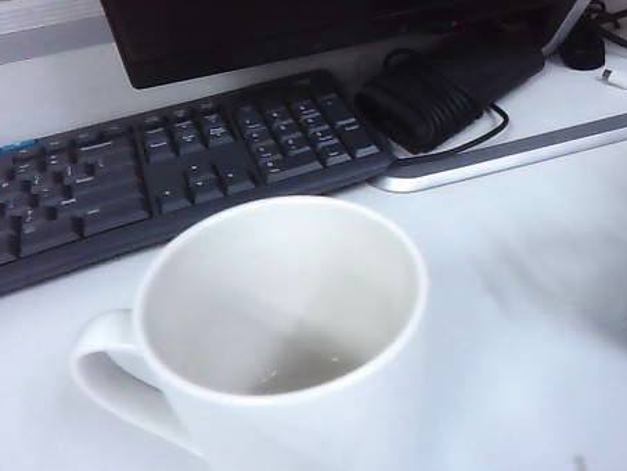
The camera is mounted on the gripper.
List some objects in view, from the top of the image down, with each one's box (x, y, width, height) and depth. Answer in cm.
1. black power adapter: [356, 29, 188, 126]; 43.5 cm
2. black cable: [357, 48, 152, 118]; 43.2 cm

